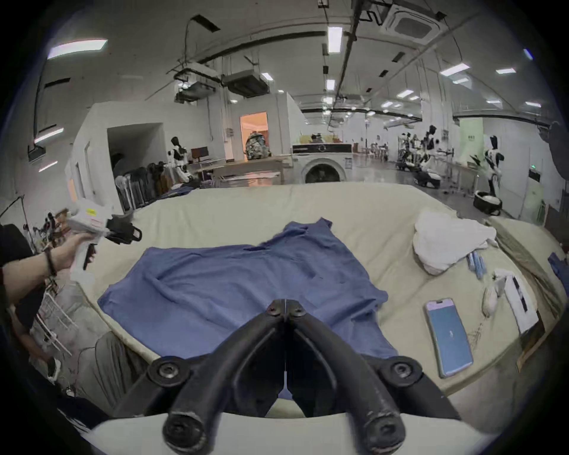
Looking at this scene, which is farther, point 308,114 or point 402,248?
point 308,114

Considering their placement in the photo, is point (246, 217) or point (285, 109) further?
point (285, 109)

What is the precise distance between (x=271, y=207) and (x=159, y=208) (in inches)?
31.76

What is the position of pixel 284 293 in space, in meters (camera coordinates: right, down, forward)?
(0.001, 0.125, 0.305)

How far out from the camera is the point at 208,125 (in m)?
5.41

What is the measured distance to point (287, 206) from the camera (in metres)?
0.73

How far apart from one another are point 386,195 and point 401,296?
2.184 ft

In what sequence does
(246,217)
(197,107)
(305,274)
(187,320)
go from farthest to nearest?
(197,107) > (246,217) > (305,274) > (187,320)

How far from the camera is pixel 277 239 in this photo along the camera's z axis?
1.545ft

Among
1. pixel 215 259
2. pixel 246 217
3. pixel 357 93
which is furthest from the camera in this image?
pixel 357 93

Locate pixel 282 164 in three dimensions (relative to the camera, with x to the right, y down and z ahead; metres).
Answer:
(-0.021, -0.591, 1.500)

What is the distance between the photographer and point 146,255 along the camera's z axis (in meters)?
0.45

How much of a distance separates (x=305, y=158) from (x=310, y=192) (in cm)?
80.0

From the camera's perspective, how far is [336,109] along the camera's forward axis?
637.9cm

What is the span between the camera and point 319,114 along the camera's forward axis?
6734 mm

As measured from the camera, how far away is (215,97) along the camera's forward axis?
15.914 ft

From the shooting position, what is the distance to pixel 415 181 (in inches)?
131.05

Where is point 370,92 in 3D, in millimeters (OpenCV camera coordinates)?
(4051, -6358, 5542)

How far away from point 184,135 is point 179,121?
548 millimetres

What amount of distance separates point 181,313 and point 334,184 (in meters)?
1.05

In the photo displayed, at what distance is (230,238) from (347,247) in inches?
14.04

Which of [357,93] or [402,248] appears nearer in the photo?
[402,248]

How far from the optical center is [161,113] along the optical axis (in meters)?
3.51
